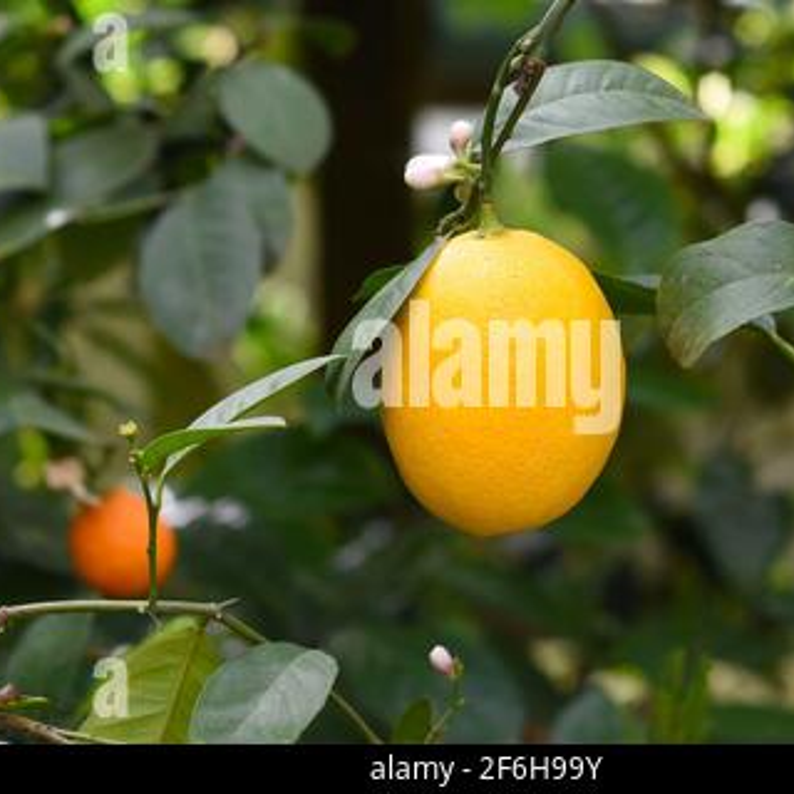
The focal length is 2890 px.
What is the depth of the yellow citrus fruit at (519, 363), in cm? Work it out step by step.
Edges: (501, 229), (501, 535)
Real size ≈ 7.1 cm
Apparent size = 535 - 229 = 306 px
Depth = focal length × real size / apparent size = 2890 × 7.1 / 306 = 67.1 cm
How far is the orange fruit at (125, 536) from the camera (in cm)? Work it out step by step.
Edges: (122, 488), (122, 598)
Real size ≈ 3.6 cm
Apparent size = 598 - 488 = 110 px
Depth = focal length × real size / apparent size = 2890 × 3.6 / 110 = 94.6 cm
